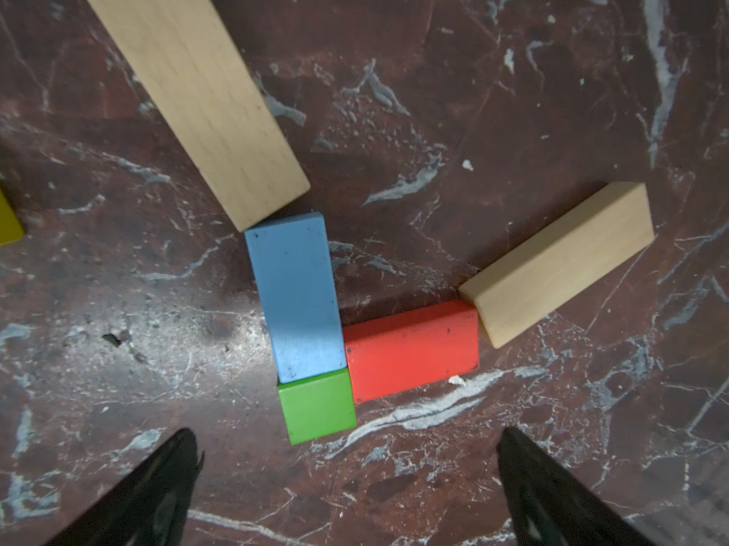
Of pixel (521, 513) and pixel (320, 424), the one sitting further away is pixel (320, 424).
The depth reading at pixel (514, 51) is 5.0 inches.
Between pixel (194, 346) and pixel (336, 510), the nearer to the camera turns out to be pixel (194, 346).
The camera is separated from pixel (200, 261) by 4.6 inches.
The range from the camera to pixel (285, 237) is 4.3 inches.
